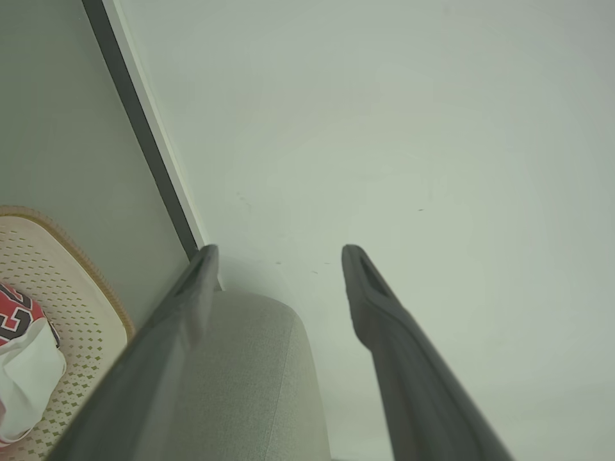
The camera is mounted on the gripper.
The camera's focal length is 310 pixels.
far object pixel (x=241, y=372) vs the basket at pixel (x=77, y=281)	pixel (x=241, y=372)
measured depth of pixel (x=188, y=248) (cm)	78.7
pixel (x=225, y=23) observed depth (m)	0.531
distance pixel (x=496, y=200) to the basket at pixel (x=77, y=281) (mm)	761
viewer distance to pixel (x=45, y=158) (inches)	17.9
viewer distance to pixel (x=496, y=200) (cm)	67.0
